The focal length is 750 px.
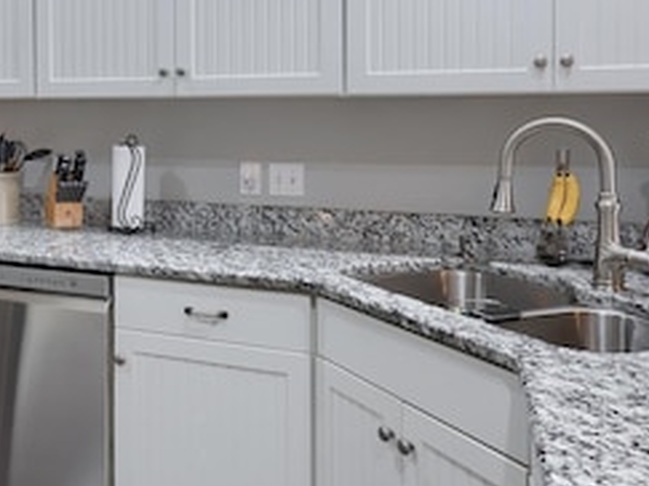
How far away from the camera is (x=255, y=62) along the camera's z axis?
2.32m

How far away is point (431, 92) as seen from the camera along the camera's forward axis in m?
2.24

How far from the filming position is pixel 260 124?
104 inches

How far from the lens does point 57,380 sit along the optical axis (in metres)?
2.17

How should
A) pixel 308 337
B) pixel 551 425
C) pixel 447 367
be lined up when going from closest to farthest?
pixel 551 425
pixel 447 367
pixel 308 337

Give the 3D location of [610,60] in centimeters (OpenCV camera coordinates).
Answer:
(70, -48, 214)

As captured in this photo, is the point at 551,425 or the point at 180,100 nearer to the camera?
the point at 551,425

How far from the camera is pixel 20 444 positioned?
222 centimetres

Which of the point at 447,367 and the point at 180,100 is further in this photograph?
the point at 180,100

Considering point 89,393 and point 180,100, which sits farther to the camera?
point 180,100

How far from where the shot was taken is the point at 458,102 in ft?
8.27

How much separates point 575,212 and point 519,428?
1096 millimetres

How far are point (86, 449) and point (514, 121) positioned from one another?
162 cm

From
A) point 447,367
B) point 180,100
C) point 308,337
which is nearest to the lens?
point 447,367

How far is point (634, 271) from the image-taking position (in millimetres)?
2298

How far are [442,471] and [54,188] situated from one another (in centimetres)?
166

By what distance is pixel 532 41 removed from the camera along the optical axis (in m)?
2.16

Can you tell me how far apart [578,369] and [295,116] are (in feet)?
4.82

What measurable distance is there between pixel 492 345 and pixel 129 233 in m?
1.44

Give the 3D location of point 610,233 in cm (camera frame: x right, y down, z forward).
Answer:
(62, -4, 200)

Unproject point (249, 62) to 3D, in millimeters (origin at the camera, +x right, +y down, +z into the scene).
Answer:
(-235, -563, 2321)

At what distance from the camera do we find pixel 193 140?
2.70 metres

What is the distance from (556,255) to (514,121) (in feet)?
1.38
